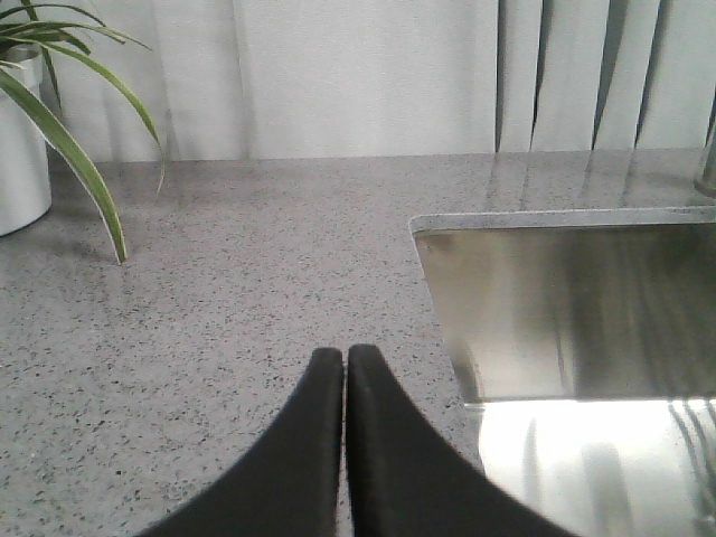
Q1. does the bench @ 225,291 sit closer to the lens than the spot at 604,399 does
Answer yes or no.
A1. Yes

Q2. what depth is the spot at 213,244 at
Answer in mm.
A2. 435 millimetres

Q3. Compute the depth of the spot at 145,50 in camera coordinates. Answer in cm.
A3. 58.8 centimetres

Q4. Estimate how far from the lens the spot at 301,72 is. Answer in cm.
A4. 62.4 centimetres

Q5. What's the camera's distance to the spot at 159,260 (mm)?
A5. 411 millimetres

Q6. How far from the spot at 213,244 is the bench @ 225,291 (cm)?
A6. 7.8 centimetres

